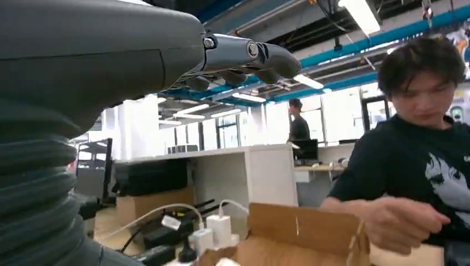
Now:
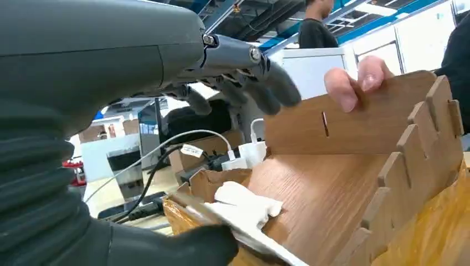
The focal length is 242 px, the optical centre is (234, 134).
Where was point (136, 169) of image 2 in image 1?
[89, 222]
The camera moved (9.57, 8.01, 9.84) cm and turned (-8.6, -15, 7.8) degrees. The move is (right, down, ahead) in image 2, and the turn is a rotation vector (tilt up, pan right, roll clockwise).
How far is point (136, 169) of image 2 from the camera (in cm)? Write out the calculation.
Match in image 1: (89, 222)
Lens distortion: small
With the camera's turn undone = (89, 222) rotated by (8.6, 15, -7.8) degrees = (178, 188)
Disparity in x = 178 - 136 = 42 px
Pixels from centre = 178 - 234 = -56 px
Depth = (focal length * move right - pixels from centre * move ahead) / disparity = (242 * 9.57 - (-56) * 9.84) / 42 = (2315.94 - (-551.04)) / 42 = 2866.98 / 42 = 68.3 cm
